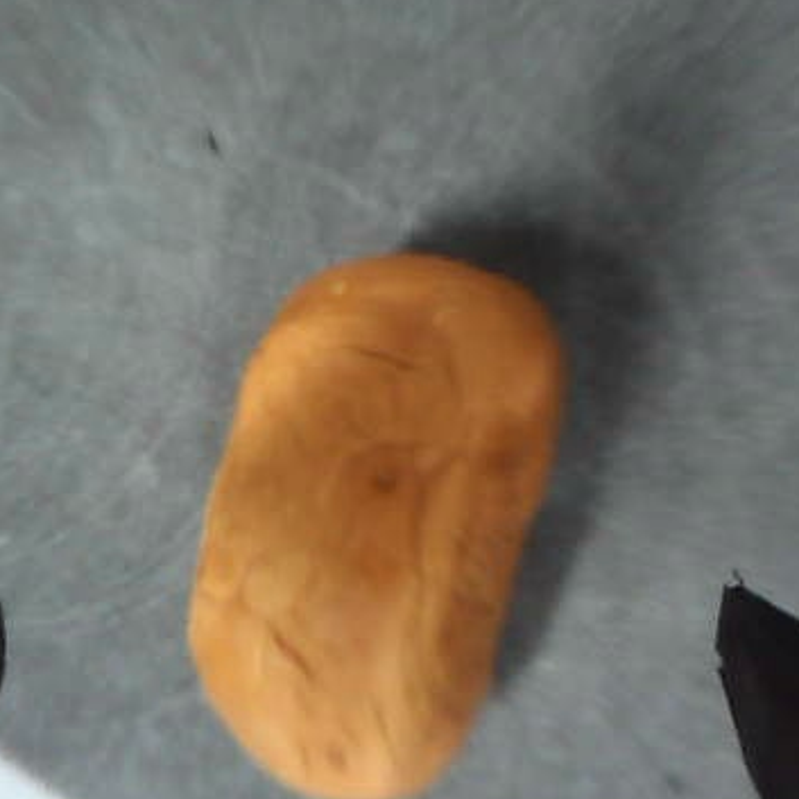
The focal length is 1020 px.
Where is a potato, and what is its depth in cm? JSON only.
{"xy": [376, 523], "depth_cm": 14.5}
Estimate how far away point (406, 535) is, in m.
0.144
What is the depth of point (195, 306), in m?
0.204
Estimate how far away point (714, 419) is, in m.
0.178
